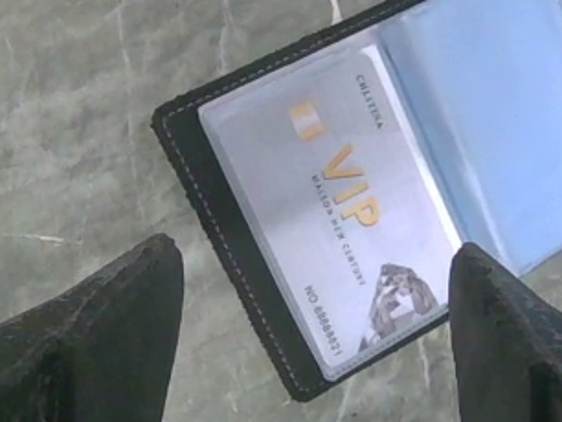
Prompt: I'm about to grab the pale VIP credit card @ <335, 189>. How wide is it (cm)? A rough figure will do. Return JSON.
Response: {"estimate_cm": 6}

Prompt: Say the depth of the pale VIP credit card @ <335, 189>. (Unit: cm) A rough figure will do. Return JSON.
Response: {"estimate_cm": 25}

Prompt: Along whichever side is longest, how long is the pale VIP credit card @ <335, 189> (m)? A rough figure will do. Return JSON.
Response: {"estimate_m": 0.09}

